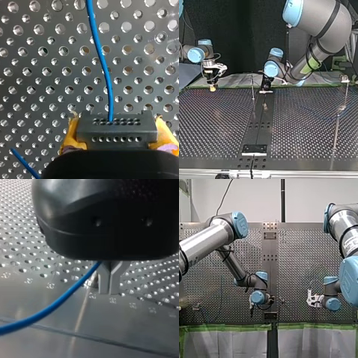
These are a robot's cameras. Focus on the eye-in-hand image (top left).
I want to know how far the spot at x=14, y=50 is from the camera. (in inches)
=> 8.9
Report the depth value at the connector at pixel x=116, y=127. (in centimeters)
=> 11.5
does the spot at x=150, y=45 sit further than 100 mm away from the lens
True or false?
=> True
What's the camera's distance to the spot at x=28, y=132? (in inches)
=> 10.4
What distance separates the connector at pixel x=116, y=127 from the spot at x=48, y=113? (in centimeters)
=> 14.7
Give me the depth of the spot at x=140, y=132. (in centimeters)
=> 11.0
